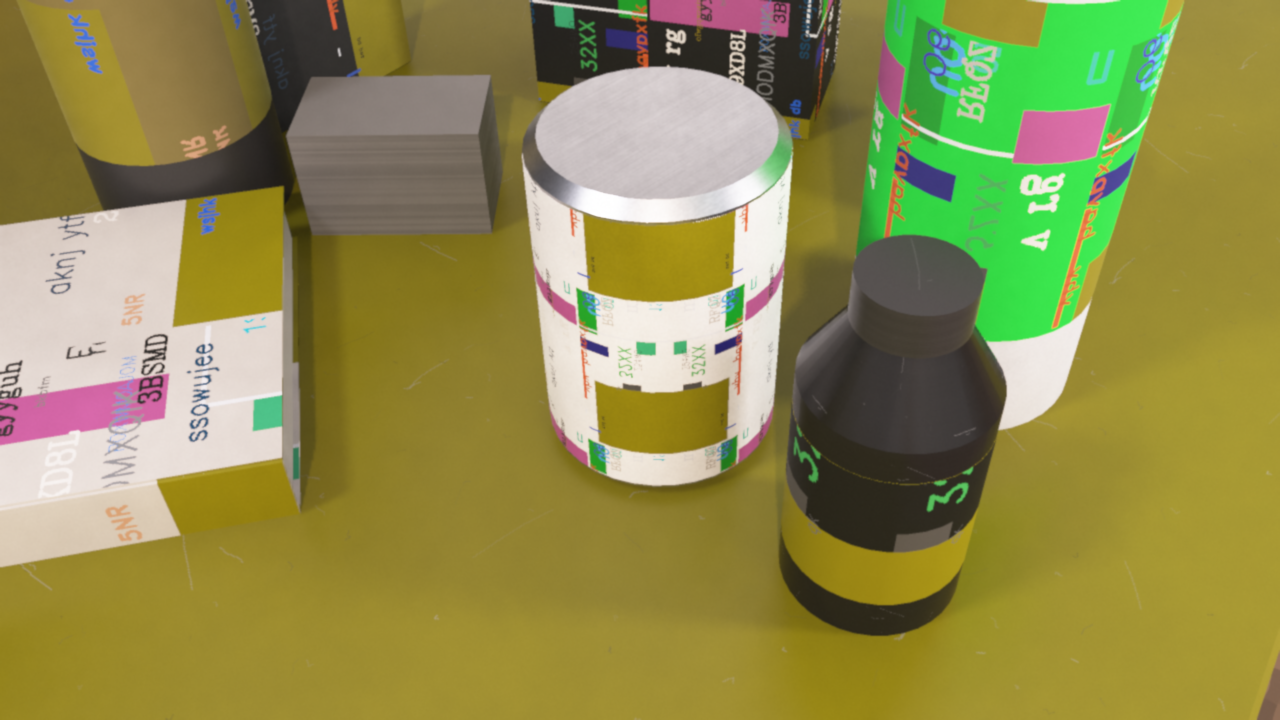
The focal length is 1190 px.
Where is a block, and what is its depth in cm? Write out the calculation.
Position in the image: (398, 155)
Opposite edges: (393, 76), (395, 233)
Size in pixels = √((395 − 393)² + (233 − 76)²) = 157 px
Actual size ≈ 6.2 cm
Distance = focal length × actual size ÷ size in pixels = 1190 × 6.2 ÷ 157 = 47.0 cm
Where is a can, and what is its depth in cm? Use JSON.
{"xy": [659, 269], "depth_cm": 31.0}
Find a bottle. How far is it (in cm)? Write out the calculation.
Position in the image: (890, 441)
Opposite edges: (791, 409), (990, 459)
Size in pixels = √((990 − 791)² + (459 − 409)²) = 205 px
Actual size ≈ 5.0 cm
Distance = focal length × actual size ÷ size in pixels = 1190 × 5.0 ÷ 205 = 29.0 cm
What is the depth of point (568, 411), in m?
0.36
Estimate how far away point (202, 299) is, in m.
0.41
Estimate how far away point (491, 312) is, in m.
0.44
